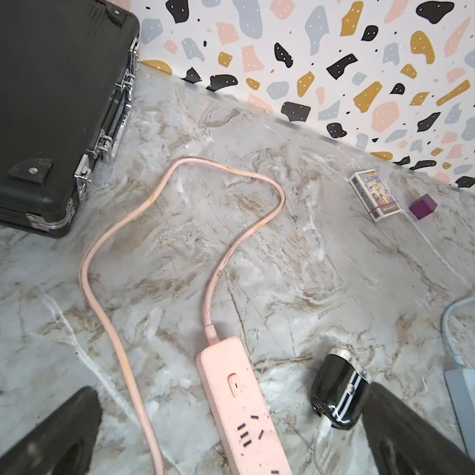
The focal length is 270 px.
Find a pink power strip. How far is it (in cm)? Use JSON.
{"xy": [255, 452], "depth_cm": 22.1}
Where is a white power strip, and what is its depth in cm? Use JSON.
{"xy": [466, 381], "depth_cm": 34.7}
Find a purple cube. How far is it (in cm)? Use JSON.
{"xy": [424, 206], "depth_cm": 49.8}
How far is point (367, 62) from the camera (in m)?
0.43
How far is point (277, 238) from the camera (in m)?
0.36
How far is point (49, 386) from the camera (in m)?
0.21
